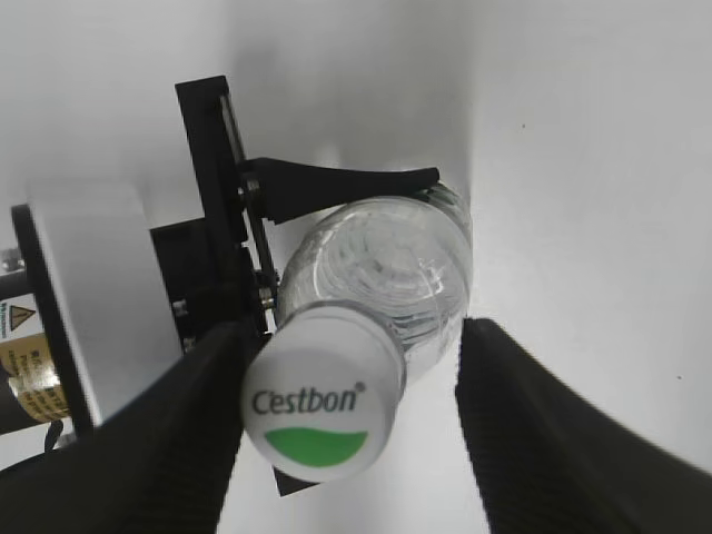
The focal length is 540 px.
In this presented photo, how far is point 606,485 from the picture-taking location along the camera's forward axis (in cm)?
6.4

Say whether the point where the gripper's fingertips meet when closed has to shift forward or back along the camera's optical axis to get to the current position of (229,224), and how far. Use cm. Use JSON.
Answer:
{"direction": "forward", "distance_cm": 6.8}

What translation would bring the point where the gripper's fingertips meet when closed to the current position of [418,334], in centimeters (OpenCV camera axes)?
(1.8, -0.1, 3.3)

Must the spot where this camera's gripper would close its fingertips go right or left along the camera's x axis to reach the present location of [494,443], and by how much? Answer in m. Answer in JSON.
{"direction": "right", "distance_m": 0.025}

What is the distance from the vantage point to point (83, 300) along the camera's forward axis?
120 millimetres

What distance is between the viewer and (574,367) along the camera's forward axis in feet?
0.92

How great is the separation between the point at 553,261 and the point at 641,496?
0.714 ft

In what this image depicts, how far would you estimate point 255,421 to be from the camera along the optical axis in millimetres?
110

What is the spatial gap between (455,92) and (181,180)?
14.7 cm

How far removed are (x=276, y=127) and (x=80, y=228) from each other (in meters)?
0.16

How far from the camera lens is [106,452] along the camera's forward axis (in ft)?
0.23

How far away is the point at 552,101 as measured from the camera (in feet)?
0.81

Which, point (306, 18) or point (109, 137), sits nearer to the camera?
point (306, 18)

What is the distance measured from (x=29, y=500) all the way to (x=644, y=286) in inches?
10.55

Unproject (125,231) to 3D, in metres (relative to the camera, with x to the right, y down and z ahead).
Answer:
(-0.053, -0.003, 0.124)

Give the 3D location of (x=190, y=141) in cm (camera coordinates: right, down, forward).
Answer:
(-5.9, -3.7, 19.3)

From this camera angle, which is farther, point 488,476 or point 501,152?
point 501,152

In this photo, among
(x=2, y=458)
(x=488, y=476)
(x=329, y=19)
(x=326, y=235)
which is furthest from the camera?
(x=2, y=458)

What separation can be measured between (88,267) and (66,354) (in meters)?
0.02

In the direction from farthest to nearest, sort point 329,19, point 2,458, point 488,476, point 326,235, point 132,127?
point 2,458, point 132,127, point 329,19, point 326,235, point 488,476

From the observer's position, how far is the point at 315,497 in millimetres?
329

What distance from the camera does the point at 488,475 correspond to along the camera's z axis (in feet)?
0.33

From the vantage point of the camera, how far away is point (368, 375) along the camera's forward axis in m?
0.11

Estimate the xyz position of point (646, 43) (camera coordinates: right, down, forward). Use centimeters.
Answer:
(12.3, -8.7, 23.5)

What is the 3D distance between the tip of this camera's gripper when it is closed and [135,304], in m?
0.05

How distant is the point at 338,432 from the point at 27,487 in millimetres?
57

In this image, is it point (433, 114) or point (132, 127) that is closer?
point (433, 114)
